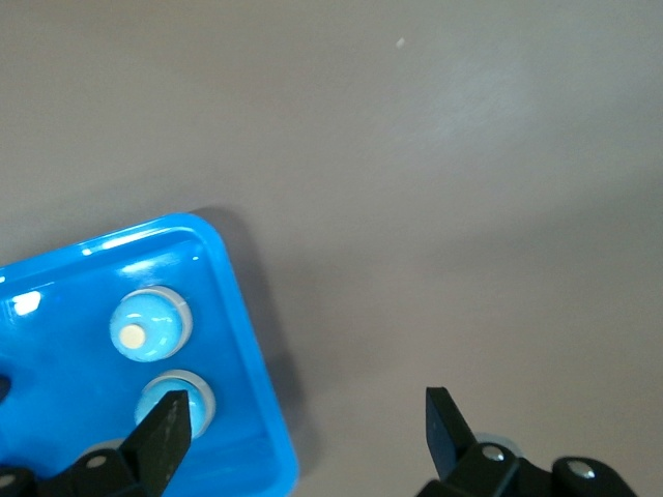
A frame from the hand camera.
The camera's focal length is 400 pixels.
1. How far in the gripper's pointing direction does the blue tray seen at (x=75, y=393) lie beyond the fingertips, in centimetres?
19.7
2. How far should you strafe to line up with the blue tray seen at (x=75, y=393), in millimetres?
228 to the left
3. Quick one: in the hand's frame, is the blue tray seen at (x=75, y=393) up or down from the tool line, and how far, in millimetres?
97 down
